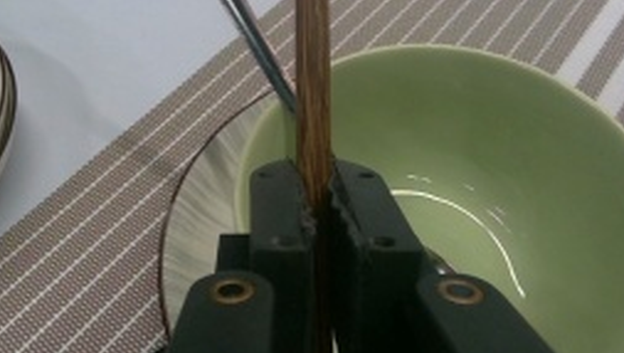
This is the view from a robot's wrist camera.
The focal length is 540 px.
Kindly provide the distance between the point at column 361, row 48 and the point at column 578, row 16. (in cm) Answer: 12 cm
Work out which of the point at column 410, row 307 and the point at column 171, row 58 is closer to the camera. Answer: the point at column 410, row 307
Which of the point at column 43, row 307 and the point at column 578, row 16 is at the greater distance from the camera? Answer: the point at column 578, row 16
